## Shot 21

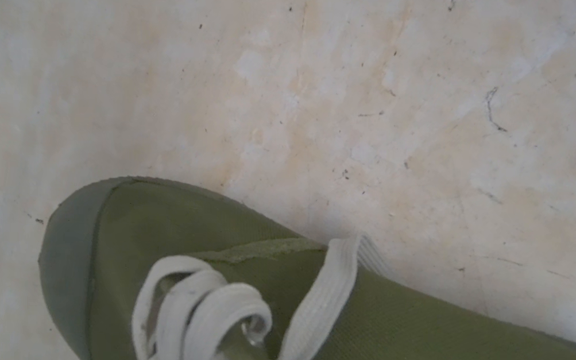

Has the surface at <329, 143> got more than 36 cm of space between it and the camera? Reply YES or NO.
NO
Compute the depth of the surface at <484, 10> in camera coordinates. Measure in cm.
Roughly 15.9 cm from the viewpoint.
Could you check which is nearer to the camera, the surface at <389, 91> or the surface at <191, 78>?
It looks like the surface at <389, 91> is nearer.
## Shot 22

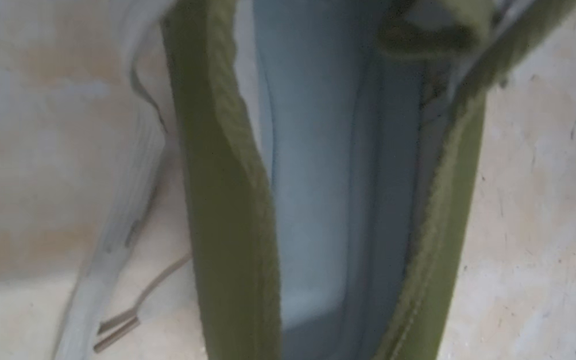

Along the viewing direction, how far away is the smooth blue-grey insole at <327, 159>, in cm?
About 13.7 cm.
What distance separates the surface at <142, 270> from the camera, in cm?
It's 13.0 cm away.
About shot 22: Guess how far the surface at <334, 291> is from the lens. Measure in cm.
Maybe 14.3 cm.
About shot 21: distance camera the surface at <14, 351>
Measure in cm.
I'd estimate 20.9 cm.
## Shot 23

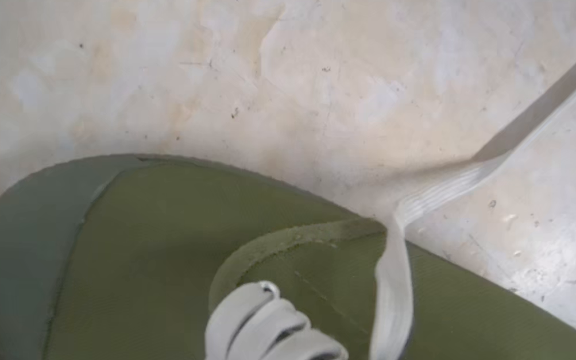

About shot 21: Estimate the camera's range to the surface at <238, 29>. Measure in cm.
18.7 cm, roughly.
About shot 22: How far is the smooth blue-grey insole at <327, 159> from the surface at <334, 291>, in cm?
The distance is about 4.6 cm.
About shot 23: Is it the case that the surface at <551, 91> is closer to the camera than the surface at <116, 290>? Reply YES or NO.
NO
